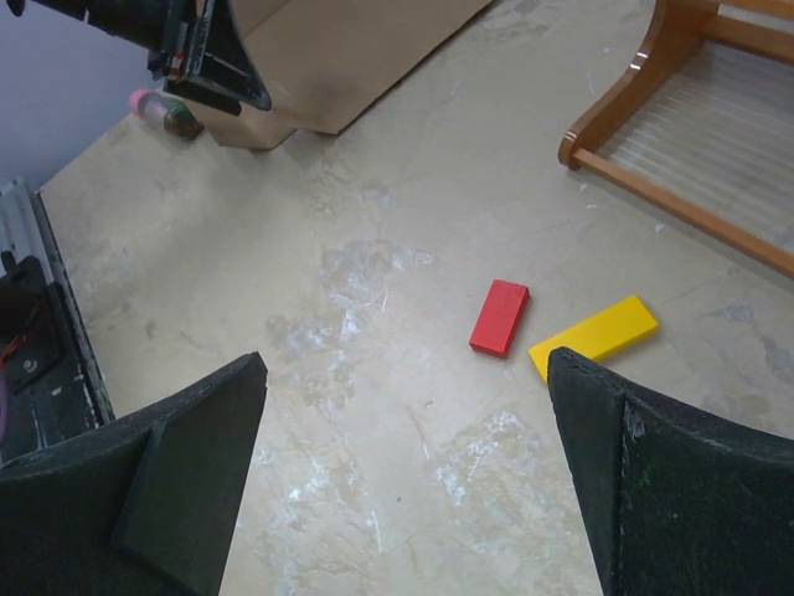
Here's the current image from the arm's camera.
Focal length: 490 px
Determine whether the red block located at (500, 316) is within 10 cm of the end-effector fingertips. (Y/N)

N

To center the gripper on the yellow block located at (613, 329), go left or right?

I'd say right.

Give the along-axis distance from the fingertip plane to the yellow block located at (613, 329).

119 mm ahead.

